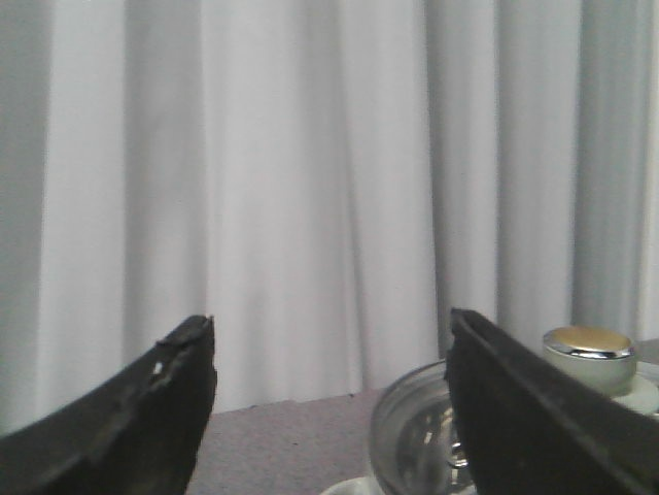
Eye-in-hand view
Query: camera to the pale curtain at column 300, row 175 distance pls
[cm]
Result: Roughly 62.0 cm from the viewpoint.
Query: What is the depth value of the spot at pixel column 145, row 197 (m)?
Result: It's roughly 0.598 m from the lens.
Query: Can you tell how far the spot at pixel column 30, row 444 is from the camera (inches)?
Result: 2.4 in from the camera.
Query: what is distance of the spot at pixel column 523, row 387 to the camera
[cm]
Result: Its depth is about 8.1 cm.
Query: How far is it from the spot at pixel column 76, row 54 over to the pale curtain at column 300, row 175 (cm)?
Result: Roughly 27.3 cm.
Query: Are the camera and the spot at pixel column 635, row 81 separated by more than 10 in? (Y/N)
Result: Y
